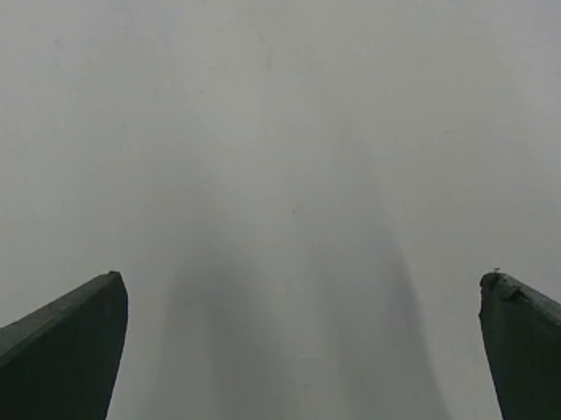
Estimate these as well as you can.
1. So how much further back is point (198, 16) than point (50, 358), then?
116 millimetres
